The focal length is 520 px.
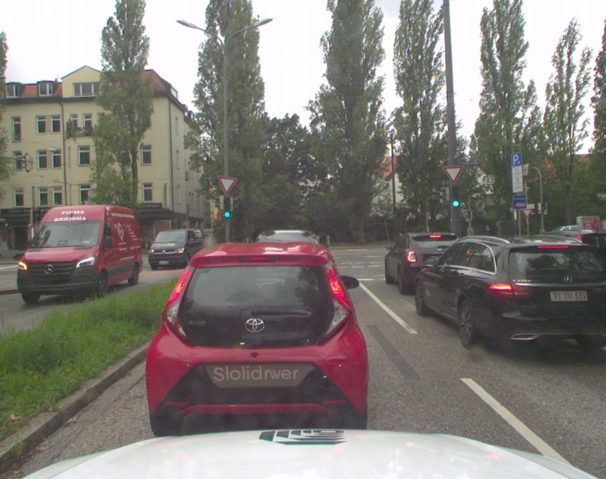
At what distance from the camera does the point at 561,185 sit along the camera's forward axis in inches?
2326

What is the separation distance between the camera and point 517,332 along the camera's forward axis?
233 inches

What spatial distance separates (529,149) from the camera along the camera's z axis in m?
56.2

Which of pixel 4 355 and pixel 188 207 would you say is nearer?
pixel 4 355

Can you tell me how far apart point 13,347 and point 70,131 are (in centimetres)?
6048

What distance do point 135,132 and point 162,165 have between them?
717 cm

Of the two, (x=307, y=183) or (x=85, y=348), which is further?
(x=307, y=183)

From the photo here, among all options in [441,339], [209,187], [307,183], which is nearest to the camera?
[441,339]

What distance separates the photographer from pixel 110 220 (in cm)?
1468

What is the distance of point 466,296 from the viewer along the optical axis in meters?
6.68

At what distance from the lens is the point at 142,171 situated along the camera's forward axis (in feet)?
195

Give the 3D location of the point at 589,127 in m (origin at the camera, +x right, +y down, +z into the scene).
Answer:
(32.31, -12.45, 58.91)

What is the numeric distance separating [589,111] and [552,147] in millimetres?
5243

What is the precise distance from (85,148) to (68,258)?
56651mm

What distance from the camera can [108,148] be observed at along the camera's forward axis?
52.1 m

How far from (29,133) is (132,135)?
1595cm

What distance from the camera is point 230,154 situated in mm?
49638

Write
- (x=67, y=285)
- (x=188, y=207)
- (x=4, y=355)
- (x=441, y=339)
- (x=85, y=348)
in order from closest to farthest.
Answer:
(x=4, y=355)
(x=85, y=348)
(x=441, y=339)
(x=67, y=285)
(x=188, y=207)

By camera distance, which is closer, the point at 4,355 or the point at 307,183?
the point at 4,355

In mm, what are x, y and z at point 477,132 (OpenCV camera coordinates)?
(19623, -11929, 58777)

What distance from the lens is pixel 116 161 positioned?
5190 centimetres

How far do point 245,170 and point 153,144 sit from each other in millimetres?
15444

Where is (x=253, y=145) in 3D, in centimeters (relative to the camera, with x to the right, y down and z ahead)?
(-494, -930, 5162)
